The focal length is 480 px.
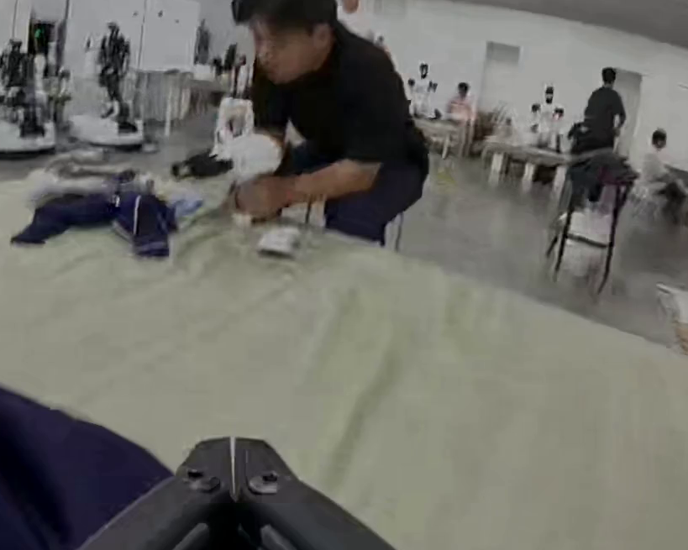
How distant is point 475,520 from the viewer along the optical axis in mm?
389

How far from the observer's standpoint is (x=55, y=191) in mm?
853

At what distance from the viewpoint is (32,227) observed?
0.732m

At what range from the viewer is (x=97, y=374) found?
453 millimetres

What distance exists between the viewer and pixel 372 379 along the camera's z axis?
565mm

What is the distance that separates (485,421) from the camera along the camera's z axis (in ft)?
1.738

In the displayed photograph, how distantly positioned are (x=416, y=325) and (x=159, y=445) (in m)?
0.438

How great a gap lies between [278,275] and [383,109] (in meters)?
0.588

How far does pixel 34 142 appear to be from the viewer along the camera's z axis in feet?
9.806

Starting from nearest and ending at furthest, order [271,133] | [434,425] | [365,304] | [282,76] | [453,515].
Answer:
[453,515] → [434,425] → [365,304] → [282,76] → [271,133]

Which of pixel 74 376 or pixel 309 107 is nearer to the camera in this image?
pixel 74 376

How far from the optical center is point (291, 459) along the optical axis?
0.418 metres

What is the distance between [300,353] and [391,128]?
0.792 m

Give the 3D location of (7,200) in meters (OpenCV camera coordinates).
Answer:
(-0.757, -0.163, 0.885)

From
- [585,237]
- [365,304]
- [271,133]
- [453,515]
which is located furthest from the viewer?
[585,237]

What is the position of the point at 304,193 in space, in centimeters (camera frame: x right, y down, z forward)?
(-8.8, -18.5, 107.7)

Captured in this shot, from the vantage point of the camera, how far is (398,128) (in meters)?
1.223

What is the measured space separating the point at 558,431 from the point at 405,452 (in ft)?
0.689

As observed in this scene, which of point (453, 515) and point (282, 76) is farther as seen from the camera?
point (282, 76)

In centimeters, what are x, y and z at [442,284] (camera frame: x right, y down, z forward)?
(18.9, 1.9, 91.2)

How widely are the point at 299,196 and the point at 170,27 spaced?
5411 mm

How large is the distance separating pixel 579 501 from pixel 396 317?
0.388m
